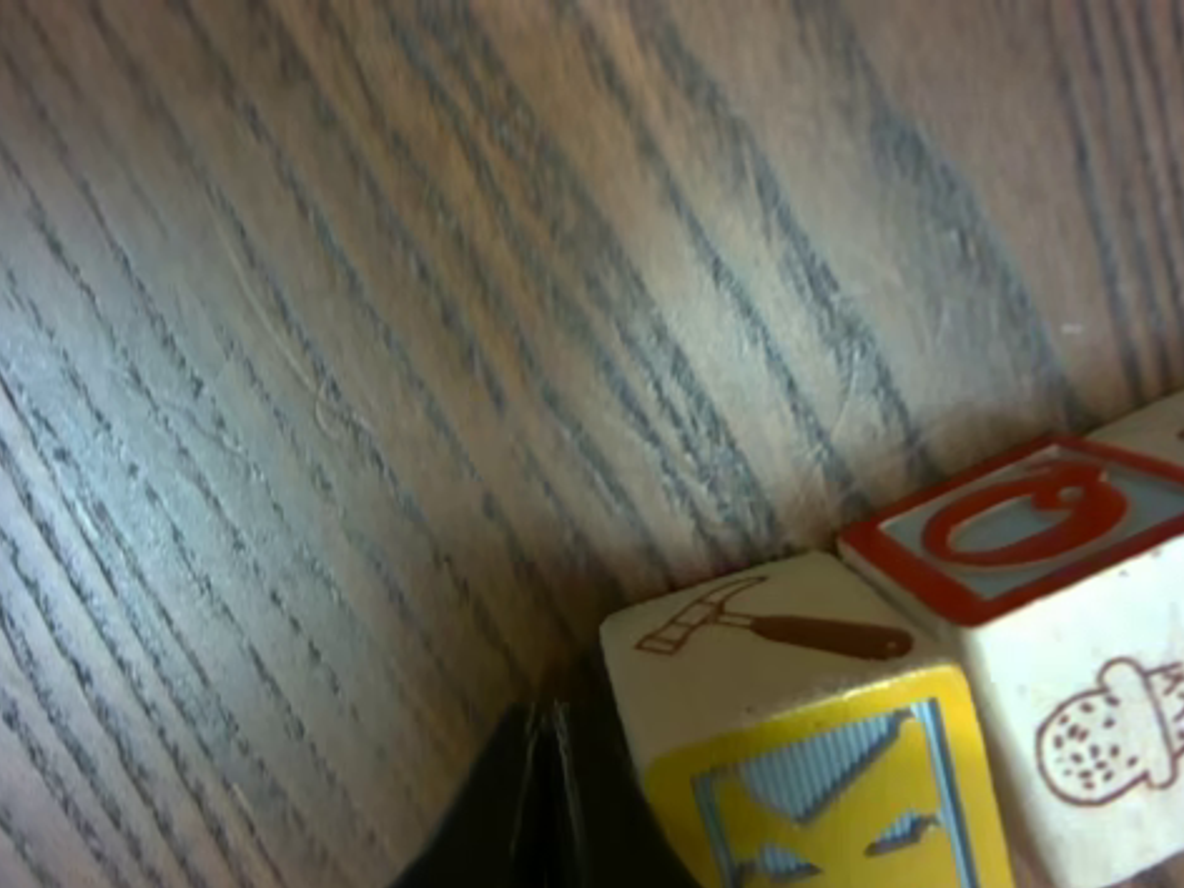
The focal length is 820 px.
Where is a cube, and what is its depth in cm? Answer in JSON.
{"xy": [791, 698], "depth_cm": 7.2}
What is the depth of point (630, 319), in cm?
9.3
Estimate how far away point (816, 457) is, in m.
0.097
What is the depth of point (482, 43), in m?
0.087
